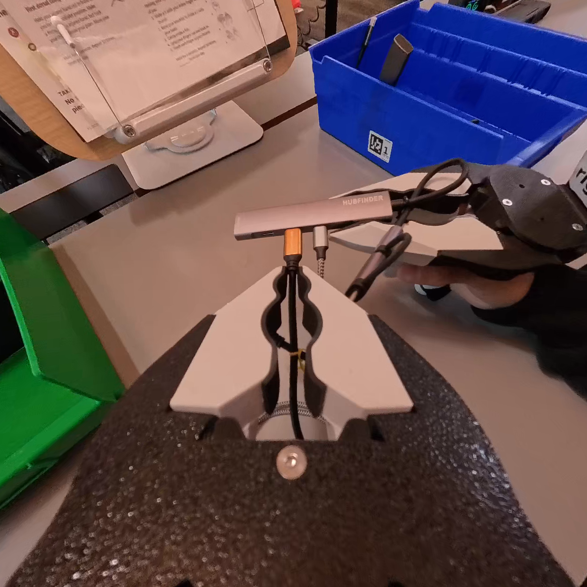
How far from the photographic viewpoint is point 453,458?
0.178 feet

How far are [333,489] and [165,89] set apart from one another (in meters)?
0.38

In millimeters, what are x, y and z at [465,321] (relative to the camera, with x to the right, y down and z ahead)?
(175, 28, 250)

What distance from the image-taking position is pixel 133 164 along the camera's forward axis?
41.0 centimetres

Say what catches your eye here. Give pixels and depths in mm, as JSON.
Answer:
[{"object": "blue bin", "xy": [413, 127], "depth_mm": 278}, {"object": "document stand", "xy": [178, 136], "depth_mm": 423}, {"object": "silver plug", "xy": [319, 238], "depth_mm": 157}, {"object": "worktop", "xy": [197, 222], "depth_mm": 345}, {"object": "green bin", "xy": [57, 333], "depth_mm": 206}, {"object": "flat grey hub", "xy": [312, 214], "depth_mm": 162}]

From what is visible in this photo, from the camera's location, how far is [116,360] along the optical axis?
264 millimetres

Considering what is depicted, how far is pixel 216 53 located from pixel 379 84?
0.19 m

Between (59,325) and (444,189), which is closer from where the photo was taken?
(444,189)

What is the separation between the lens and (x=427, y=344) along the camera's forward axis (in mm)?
243

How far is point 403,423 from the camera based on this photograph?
2.41 inches

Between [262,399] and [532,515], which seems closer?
[262,399]

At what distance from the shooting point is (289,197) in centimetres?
35.1

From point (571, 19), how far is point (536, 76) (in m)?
0.45

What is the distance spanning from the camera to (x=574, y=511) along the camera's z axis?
0.18 m

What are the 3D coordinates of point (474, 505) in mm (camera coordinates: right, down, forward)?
(33, 38, 45)

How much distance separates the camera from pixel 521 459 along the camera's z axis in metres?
0.20

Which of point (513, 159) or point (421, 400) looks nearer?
point (421, 400)

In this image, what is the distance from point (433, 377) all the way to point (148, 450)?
0.251 feet
